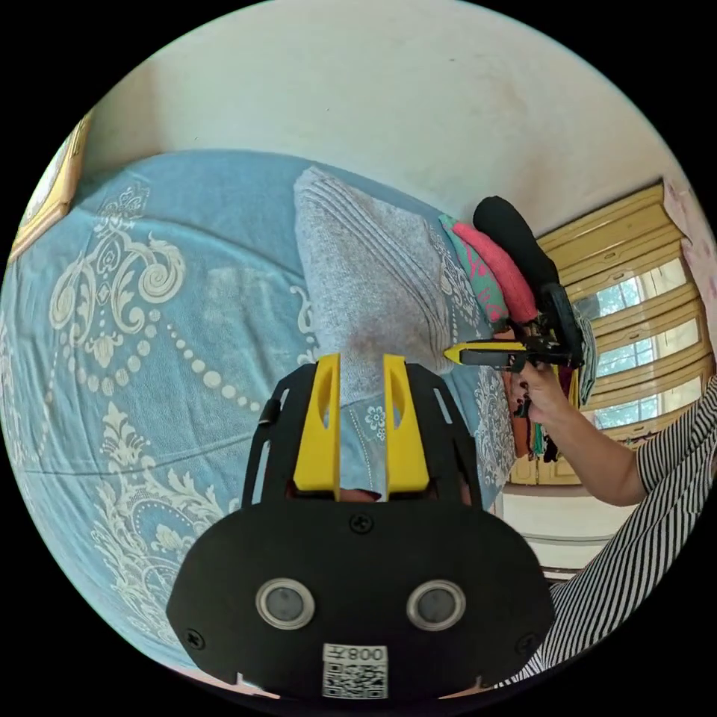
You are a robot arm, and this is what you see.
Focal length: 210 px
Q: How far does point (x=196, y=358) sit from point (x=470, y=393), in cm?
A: ~67.5 centimetres
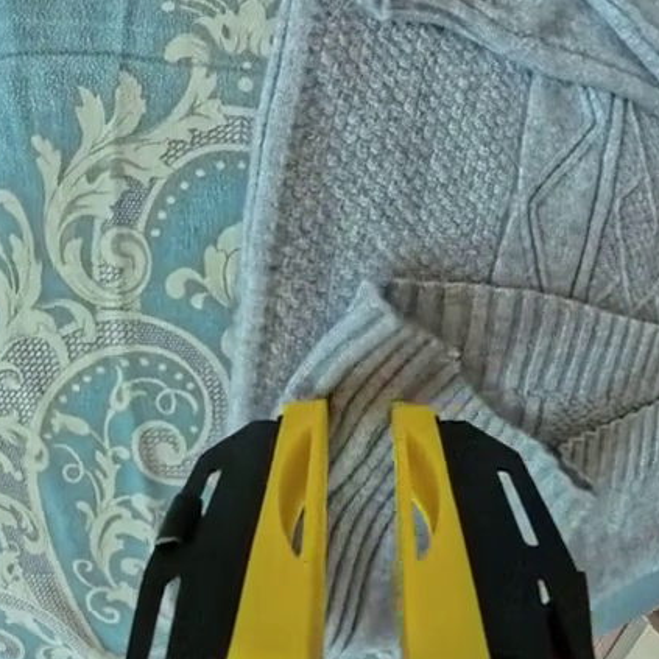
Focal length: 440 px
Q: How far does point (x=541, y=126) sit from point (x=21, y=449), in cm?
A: ~38.6 centimetres
